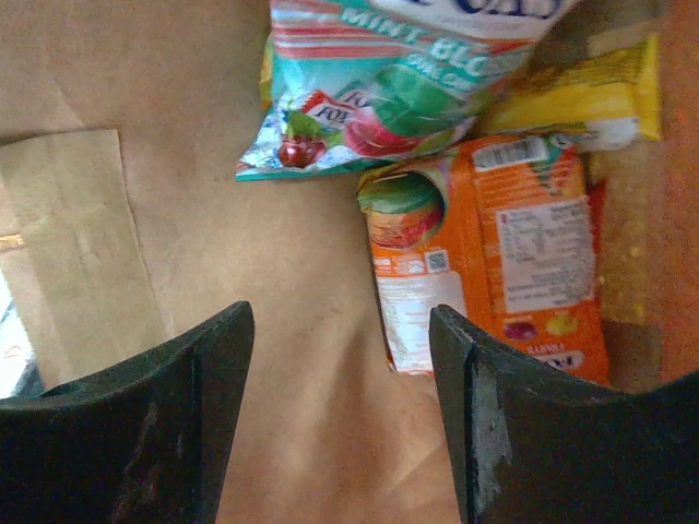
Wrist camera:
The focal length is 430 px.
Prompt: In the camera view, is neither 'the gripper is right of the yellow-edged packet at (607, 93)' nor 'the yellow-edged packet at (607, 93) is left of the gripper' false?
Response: no

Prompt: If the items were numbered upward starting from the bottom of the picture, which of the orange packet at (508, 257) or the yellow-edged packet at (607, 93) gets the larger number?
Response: the yellow-edged packet

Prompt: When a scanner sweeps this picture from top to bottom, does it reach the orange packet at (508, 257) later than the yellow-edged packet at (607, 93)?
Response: yes

